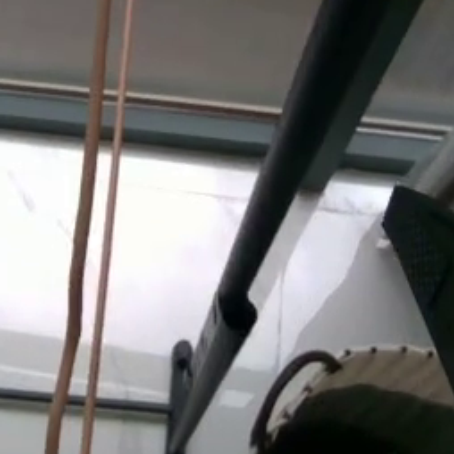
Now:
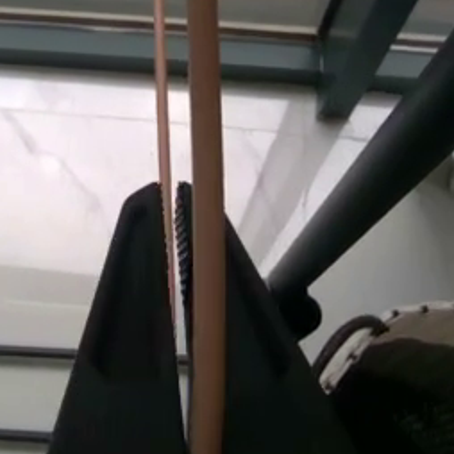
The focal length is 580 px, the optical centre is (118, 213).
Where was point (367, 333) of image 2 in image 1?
[321, 368]
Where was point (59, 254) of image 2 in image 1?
[50, 305]
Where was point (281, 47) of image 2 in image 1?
[261, 125]
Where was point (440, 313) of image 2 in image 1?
[388, 355]
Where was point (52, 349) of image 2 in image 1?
[29, 392]
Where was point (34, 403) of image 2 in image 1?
[12, 444]
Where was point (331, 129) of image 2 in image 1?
[309, 202]
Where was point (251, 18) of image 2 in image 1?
[237, 100]
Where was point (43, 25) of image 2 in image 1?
[47, 97]
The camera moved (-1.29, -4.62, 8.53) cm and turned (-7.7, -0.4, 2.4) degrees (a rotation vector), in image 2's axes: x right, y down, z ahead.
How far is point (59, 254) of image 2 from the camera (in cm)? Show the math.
Same point in image 1: (50, 305)
Lens distortion: small
Corrected for the turn = (50, 305) rotated by (7.7, 0.4, -2.4) degrees = (57, 229)
Parallax in y = 229 − 254 = -25 px
Pixels from centre = 229 − 213 = 16 px
Depth = (focal length × move down − pixels from centre × move ahead) ÷ parallax = (580 × (-4.62) − 16 × 8.53) ÷ (-25) = (-2679.6 − 136.48) ÷ (-25) = -2816.08 ÷ (-25) = 112.6 cm
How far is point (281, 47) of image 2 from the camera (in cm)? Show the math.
Same point in image 1: (261, 125)
Lens distortion: small
Corrected for the turn = (261, 125) rotated by (7.7, 0.4, -2.4) degrees = (264, 37)
Parallax in x = 264 − 281 = -17 px
Pixels from centre = 264 − 118 = 146 px
Depth = (focal length × move right − pixels from centre × move ahead) ÷ parallax = (580 × (-1.29) − 146 × 8.53) ÷ (-17) = (-748.2 − 1245.38) ÷ (-17) = -1993.58 ÷ (-17) = 117.3 cm
